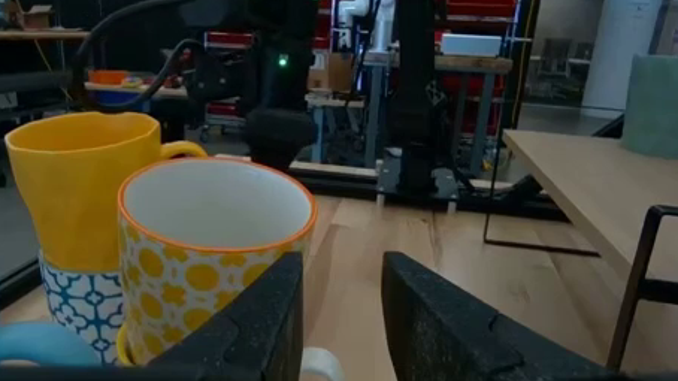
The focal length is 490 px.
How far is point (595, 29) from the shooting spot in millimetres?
4755

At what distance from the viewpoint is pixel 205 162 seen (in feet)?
0.770

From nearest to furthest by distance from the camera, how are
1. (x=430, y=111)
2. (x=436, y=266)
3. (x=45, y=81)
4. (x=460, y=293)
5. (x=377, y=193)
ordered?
(x=460, y=293) → (x=436, y=266) → (x=430, y=111) → (x=377, y=193) → (x=45, y=81)

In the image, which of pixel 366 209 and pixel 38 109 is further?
pixel 38 109

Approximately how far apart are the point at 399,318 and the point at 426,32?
2.053 feet

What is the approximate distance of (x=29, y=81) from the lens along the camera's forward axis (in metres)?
3.481

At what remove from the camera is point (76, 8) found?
14.374 feet

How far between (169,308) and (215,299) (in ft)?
0.064

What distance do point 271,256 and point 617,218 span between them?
0.856 ft

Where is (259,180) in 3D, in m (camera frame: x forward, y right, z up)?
(0.237, -0.040, 0.005)

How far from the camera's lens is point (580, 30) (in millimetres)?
4766

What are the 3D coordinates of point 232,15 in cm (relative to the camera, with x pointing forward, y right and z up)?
(36.3, -8.1, 13.3)

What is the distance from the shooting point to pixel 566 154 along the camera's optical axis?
499mm

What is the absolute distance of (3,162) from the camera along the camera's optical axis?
11.446 feet

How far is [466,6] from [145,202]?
11.755 feet

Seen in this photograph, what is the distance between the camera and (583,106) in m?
4.894

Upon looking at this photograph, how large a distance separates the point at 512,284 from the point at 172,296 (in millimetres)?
452

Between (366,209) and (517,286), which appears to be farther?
(366,209)

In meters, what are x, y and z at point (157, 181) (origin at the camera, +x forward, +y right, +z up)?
(0.217, -0.083, 0.004)

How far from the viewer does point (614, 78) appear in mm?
4802

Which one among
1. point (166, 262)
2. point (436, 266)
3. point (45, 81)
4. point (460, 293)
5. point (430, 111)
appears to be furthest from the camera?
point (45, 81)

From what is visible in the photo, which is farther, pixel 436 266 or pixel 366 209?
pixel 366 209

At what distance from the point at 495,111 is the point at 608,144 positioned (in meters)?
2.881
